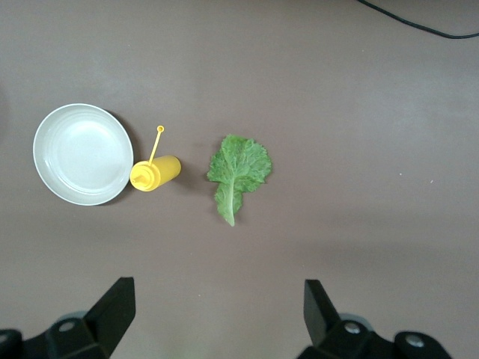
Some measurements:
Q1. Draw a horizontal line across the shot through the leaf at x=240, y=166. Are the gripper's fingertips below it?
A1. yep

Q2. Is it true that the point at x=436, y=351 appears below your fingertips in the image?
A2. yep

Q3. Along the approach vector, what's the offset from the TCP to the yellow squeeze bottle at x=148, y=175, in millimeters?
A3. 277 mm

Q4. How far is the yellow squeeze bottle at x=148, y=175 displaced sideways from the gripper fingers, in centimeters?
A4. 12.6 cm left

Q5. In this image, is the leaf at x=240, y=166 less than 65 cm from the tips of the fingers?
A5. yep

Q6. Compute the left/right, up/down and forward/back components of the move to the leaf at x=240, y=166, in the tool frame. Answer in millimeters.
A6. 13 mm right, 41 mm up, 404 mm forward

